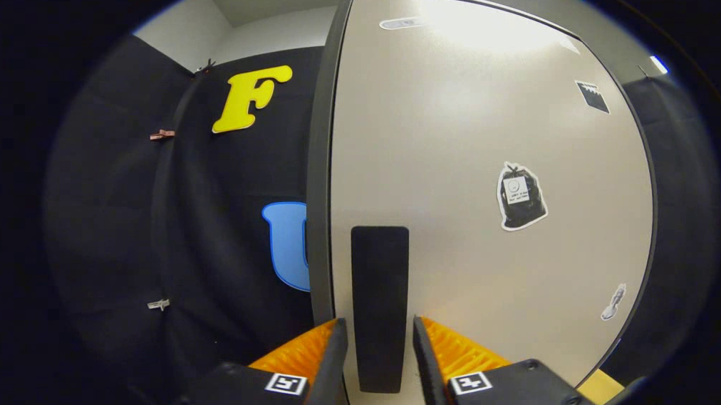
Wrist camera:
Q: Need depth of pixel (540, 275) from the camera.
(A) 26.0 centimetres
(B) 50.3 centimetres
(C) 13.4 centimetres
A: C
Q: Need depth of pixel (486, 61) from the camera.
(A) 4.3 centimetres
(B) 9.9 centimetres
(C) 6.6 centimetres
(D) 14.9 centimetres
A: D
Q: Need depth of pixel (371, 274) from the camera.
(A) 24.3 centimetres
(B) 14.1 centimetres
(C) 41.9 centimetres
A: B
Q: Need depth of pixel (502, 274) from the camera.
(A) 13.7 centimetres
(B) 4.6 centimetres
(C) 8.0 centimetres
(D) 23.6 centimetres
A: A
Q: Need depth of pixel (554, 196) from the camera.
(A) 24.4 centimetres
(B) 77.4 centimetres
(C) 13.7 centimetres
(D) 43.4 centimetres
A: C
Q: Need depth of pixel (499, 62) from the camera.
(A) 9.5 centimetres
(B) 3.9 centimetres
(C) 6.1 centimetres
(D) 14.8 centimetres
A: D
